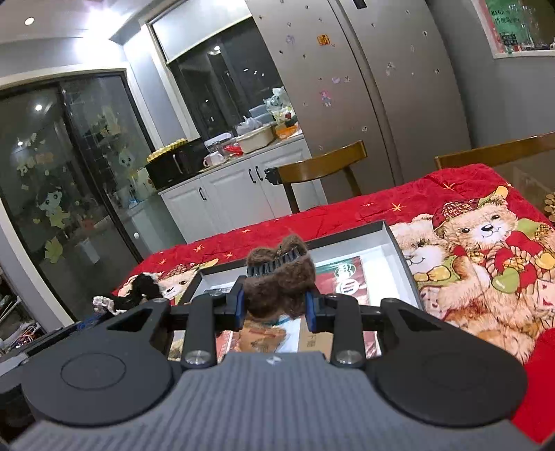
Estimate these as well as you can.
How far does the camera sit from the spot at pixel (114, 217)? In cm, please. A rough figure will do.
roughly 169 cm

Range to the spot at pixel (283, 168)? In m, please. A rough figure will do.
roughly 1.12 m

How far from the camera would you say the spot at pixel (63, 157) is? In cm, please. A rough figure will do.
roughly 134 cm

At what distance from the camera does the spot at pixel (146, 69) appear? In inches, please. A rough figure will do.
roughly 76 in

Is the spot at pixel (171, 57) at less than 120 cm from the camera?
nope

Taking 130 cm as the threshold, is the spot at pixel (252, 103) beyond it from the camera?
yep

